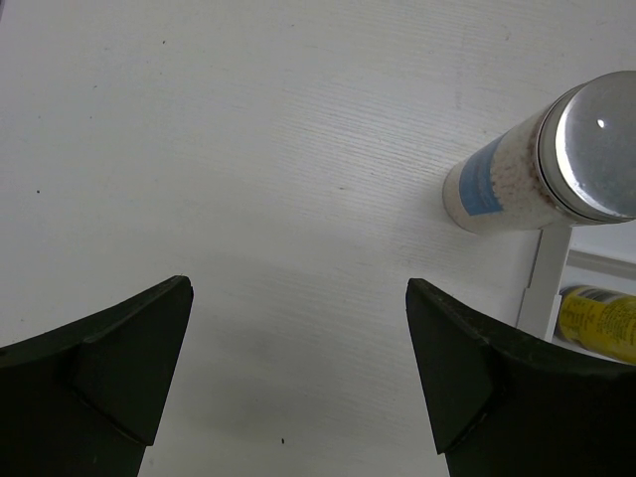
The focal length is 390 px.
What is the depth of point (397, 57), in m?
0.298
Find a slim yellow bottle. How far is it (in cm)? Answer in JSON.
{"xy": [597, 317], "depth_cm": 23.5}
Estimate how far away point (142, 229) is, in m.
0.307
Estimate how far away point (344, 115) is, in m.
0.299
